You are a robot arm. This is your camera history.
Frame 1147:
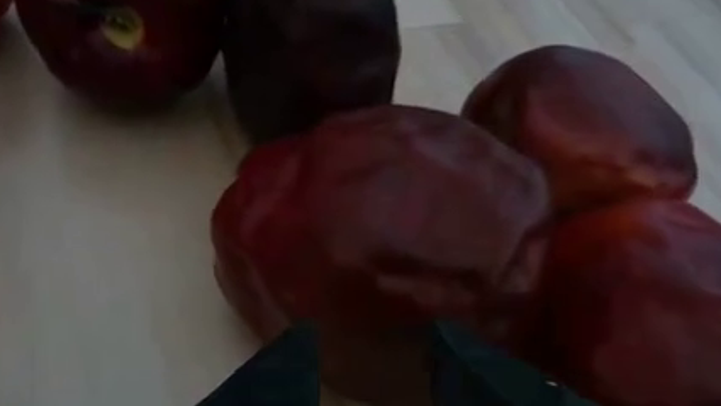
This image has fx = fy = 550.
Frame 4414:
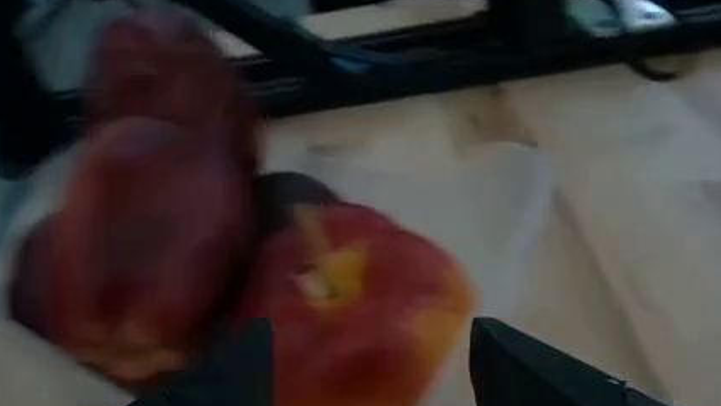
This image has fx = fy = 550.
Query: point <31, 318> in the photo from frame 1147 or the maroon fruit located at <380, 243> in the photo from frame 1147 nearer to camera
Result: The maroon fruit located at <380, 243> in the photo from frame 1147
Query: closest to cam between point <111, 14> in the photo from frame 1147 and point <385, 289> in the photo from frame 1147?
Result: Point <385, 289> in the photo from frame 1147
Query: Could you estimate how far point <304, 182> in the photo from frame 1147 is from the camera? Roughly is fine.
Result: 5 inches
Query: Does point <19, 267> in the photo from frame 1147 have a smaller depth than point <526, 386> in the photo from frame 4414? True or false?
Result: False
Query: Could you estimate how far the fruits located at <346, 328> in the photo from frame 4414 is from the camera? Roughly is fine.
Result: 6 inches
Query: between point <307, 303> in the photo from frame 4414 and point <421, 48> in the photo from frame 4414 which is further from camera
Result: Point <421, 48> in the photo from frame 4414
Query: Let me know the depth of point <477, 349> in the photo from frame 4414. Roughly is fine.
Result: 4 inches
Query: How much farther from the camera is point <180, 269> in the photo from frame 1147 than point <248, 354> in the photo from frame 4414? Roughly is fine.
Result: 3 inches
